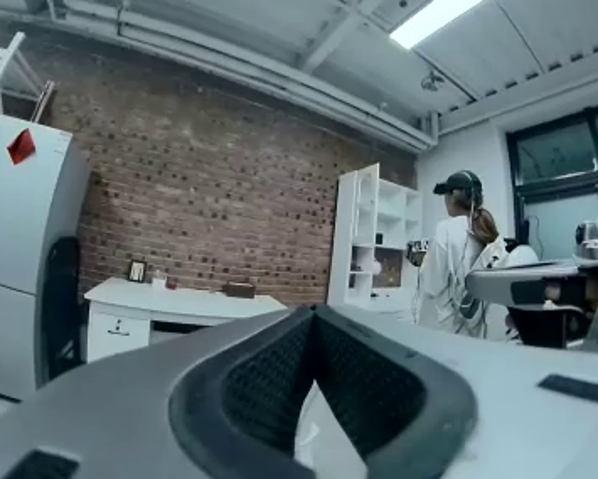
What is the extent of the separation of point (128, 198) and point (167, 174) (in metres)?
0.327

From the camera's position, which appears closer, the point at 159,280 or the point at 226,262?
the point at 159,280

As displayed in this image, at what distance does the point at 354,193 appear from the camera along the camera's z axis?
6.910ft

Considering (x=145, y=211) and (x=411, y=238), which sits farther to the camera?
(x=411, y=238)

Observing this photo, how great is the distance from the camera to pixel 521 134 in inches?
80.33

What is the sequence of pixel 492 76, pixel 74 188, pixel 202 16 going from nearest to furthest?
pixel 74 188, pixel 202 16, pixel 492 76

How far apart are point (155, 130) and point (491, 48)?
2.815 meters

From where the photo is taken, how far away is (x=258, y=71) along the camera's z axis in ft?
5.629

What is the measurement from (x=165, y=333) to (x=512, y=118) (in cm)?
352.9

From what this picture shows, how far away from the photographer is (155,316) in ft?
4.119

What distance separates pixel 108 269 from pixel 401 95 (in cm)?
307.2

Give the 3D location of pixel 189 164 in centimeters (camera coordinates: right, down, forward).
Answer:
(-83.8, -54.6, 178.0)

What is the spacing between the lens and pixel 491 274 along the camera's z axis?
190 mm

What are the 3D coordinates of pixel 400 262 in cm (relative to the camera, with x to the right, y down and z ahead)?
(111.9, 27.8, 275.1)

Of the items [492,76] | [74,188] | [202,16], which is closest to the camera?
[74,188]

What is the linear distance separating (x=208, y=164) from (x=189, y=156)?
0.157 metres

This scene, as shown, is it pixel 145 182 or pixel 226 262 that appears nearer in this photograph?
pixel 145 182

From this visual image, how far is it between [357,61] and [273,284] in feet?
6.911

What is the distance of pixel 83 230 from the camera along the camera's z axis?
1465 millimetres

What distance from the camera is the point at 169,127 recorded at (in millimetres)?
1685

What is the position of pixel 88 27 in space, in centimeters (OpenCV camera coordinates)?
(-157.2, -142.9, 111.4)

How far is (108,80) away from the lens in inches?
56.19

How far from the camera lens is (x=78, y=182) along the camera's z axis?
1230 mm
